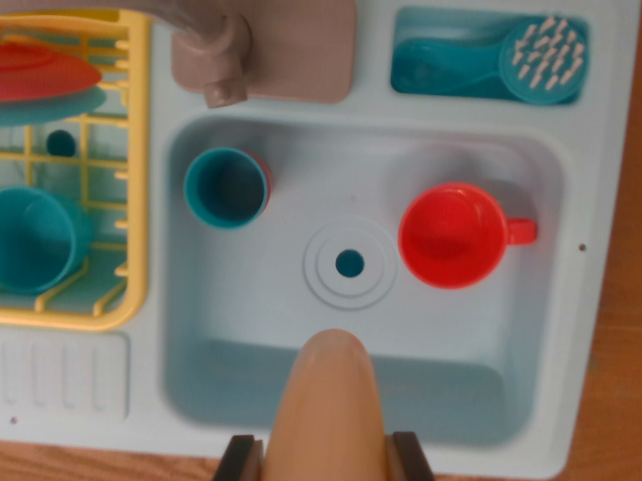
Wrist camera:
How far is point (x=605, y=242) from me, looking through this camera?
12.4 inches
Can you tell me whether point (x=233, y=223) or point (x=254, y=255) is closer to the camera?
point (x=233, y=223)
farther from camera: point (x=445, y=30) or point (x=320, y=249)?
point (x=320, y=249)
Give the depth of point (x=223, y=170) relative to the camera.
13.9 inches
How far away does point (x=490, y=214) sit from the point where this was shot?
13.4 inches
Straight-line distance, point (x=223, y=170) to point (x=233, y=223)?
2.1 inches
